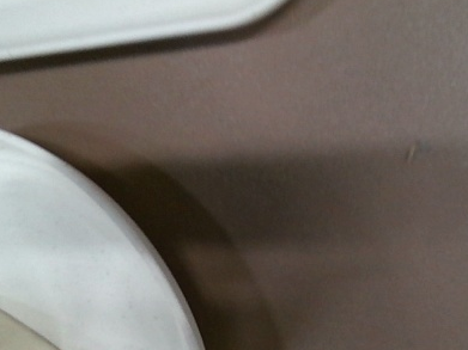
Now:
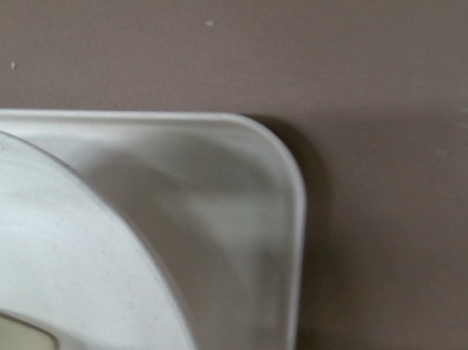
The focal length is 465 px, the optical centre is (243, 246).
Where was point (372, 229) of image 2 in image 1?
out of view
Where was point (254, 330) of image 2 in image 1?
out of view
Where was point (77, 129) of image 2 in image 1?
out of view
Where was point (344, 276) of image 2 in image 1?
out of view
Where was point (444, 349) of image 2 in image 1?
out of view
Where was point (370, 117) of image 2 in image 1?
out of view
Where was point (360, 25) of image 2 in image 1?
out of view
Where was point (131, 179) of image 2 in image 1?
out of view
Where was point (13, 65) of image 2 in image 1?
out of view
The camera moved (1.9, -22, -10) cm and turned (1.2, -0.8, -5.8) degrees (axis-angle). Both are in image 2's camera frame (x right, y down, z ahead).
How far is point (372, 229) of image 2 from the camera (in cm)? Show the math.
Match in image 1: out of view, so can't triangulate
Depth ≈ 17.6 cm
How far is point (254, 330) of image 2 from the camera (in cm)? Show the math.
Match in image 1: out of view, so can't triangulate
Depth ≈ 20.2 cm
